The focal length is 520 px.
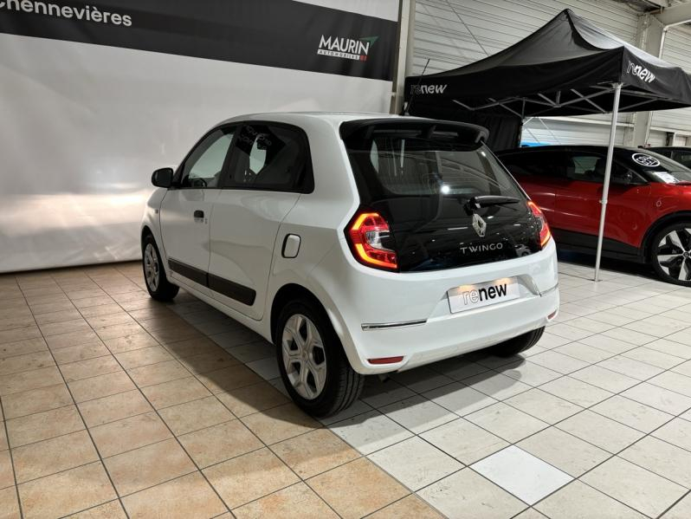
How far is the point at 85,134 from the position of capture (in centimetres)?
564

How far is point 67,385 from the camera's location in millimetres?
2943

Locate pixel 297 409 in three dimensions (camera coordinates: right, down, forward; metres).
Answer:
(-0.25, 0.77, 2.68)

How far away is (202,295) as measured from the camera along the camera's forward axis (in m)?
3.53

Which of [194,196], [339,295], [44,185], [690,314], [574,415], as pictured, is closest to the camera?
[339,295]

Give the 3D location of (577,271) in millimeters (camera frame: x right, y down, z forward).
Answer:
(2717, 142, 6109)

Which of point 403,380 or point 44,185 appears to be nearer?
point 403,380

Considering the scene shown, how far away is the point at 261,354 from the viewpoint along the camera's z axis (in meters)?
3.40

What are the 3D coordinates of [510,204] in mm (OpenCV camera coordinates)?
(850, -281, 2695)

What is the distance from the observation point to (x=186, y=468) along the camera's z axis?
85.2 inches

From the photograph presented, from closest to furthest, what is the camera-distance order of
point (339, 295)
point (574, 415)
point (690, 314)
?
point (339, 295) → point (574, 415) → point (690, 314)

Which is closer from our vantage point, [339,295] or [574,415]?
[339,295]

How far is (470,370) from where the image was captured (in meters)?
3.19

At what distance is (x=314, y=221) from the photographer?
2.40 meters

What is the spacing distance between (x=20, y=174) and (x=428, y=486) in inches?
206

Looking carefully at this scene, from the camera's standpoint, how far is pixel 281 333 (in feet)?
8.80

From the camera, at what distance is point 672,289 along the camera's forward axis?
17.5ft

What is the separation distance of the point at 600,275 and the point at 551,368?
3.19 m

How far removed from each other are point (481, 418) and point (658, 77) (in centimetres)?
452

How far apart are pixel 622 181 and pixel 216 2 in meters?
5.14

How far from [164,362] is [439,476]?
190cm

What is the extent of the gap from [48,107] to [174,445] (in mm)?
4537

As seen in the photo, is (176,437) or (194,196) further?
(194,196)
